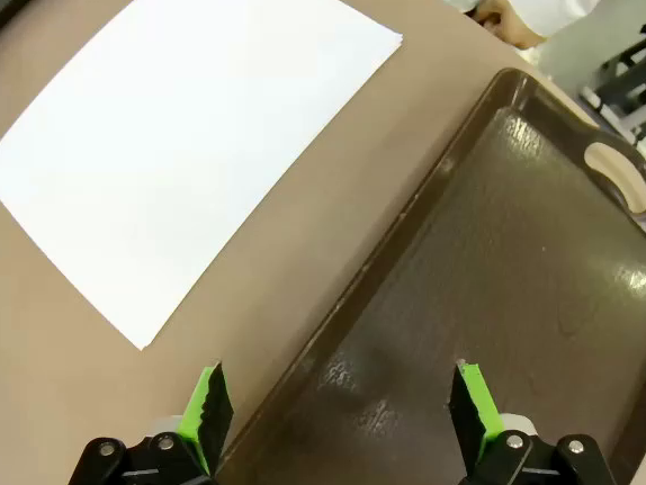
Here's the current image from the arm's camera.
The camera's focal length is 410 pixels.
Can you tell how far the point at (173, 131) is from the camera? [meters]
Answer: 0.264
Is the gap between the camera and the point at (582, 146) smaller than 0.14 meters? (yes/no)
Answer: no
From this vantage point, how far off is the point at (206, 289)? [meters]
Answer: 0.246
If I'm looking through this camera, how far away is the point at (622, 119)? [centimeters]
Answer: 146.1
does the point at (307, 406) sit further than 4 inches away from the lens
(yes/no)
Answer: yes
